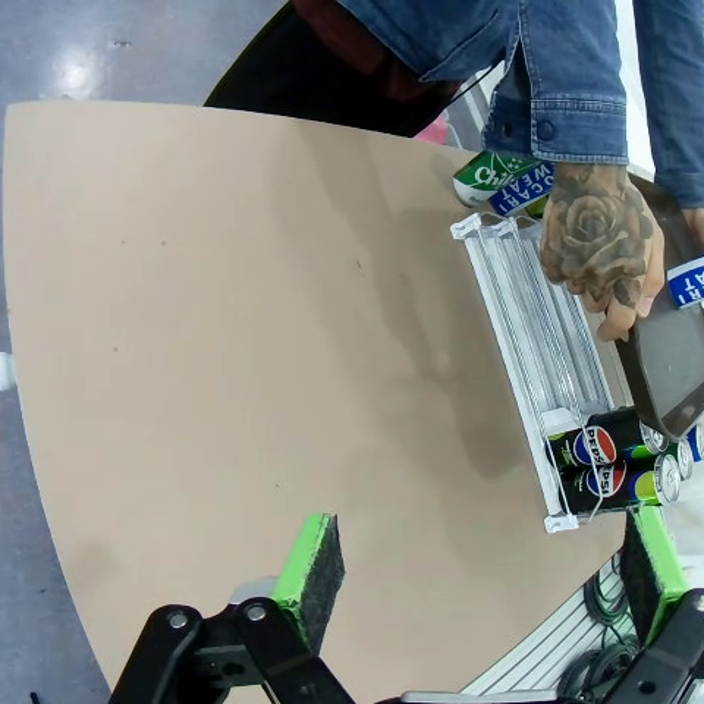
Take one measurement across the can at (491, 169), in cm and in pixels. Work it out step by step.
True span ≈ 4.8 cm
Endpoints: (479, 153), (503, 185)
Span in pixels = √((503 − 479)² + (185 − 153)²) = 40 px
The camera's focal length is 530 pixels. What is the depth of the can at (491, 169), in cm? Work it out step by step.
Depth = focal length × true span / span in pixels = 530 × 4.8 / 40 = 63.6 cm
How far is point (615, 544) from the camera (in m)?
0.672
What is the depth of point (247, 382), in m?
0.400
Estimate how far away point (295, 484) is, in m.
0.403
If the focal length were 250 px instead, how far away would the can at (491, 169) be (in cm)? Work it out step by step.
Depth = focal length × true span / span in pixels = 250 × 4.8 / 40 = 30.0 cm
